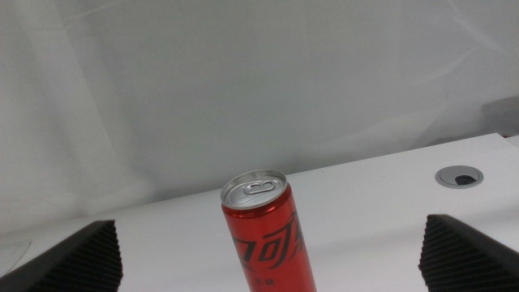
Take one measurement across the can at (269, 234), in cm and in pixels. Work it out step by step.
Real size ~ 5.2 cm
Edges: (234, 243), (300, 227)
Size in pixels = sqrt((300 - 234)**2 + (243 - 227)**2) = 68 px
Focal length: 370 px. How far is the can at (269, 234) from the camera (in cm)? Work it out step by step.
Depth = focal length * real size / size in pixels = 370 * 5.2 / 68 = 28.3 cm
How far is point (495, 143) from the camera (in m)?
0.549
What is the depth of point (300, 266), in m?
0.287
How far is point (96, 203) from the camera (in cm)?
64.4
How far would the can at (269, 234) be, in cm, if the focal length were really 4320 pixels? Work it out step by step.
Depth = focal length * real size / size in pixels = 4320 * 5.2 / 68 = 330.4 cm
